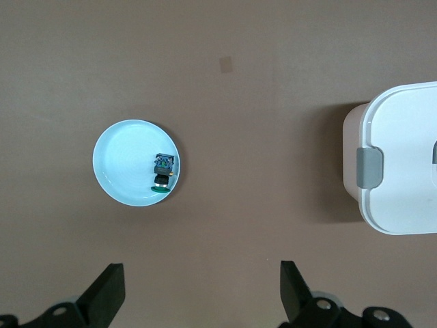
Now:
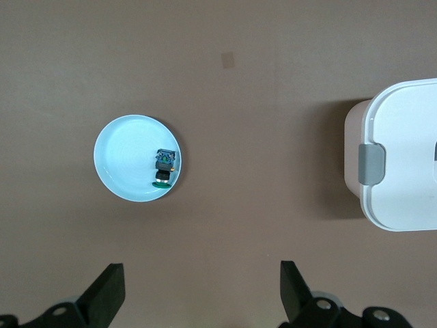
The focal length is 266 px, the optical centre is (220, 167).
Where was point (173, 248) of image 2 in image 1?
[173, 252]
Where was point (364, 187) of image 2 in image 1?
[363, 191]
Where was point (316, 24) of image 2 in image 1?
[313, 28]
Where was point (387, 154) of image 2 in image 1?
[385, 157]
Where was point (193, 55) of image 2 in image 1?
[191, 60]
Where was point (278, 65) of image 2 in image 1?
[276, 69]
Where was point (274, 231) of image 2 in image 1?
[273, 235]
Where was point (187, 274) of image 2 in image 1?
[187, 278]
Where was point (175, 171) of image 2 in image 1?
[174, 176]
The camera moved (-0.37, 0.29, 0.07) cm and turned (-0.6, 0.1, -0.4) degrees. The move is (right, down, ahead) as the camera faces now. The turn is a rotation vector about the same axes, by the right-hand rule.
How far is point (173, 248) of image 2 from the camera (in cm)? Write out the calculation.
Match in image 1: (173, 252)
Lens distortion: small
With the camera's turn undone = (173, 252) rotated by (0.6, -0.1, 0.4) degrees = (172, 249)
Parallax in x = 172 - 173 = -1 px, too small to triangulate
Depth by eye: about 60.7 cm
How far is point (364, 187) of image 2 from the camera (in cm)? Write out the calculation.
Match in image 1: (363, 191)
Lens distortion: small
With the camera's turn undone = (363, 191) rotated by (0.6, -0.1, 0.4) degrees = (362, 189)
Parallax in x = 362 - 364 = -2 px, too small to triangulate
Depth by eye: about 41.4 cm
